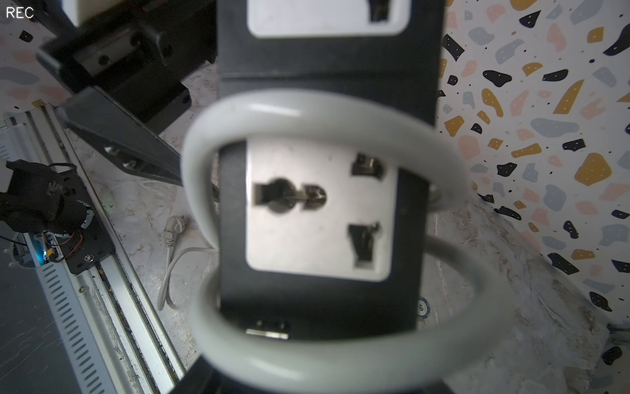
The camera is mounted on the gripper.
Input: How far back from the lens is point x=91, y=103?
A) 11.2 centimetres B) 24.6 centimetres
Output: A)
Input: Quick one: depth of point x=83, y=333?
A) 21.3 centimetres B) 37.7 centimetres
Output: B)
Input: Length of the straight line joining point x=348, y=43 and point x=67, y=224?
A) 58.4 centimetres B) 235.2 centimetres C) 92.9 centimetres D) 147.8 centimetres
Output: A)
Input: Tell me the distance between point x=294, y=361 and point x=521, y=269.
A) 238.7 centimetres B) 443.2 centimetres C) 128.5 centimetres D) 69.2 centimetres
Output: D)
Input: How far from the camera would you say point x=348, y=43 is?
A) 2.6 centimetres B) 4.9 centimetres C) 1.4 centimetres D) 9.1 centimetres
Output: B)
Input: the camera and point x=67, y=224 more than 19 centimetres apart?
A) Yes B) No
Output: A)
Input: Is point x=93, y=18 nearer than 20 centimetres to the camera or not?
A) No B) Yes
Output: B)
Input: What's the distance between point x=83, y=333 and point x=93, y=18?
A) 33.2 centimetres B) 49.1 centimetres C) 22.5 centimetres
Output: B)
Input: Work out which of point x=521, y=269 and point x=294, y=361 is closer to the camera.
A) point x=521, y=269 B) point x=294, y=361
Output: B)
